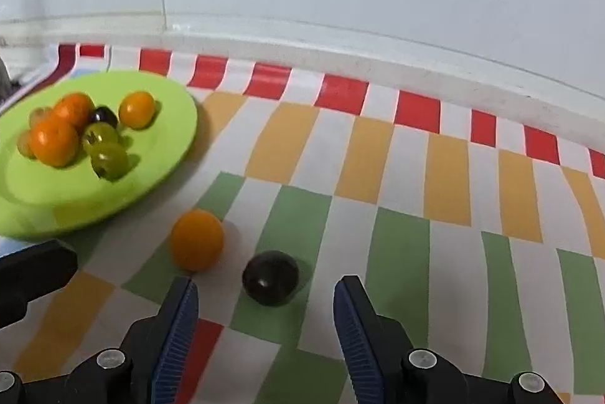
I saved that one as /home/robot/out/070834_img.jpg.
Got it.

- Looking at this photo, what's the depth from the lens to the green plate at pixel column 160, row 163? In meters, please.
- The distance from the camera to the green plate at pixel column 160, row 163 is 0.265 m.
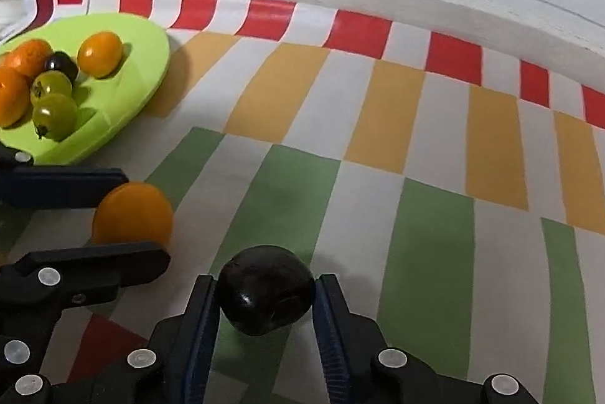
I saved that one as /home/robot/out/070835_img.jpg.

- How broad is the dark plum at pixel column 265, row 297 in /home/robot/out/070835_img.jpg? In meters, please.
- Width-wise, the dark plum at pixel column 265, row 297 in /home/robot/out/070835_img.jpg comes in at 0.029 m.
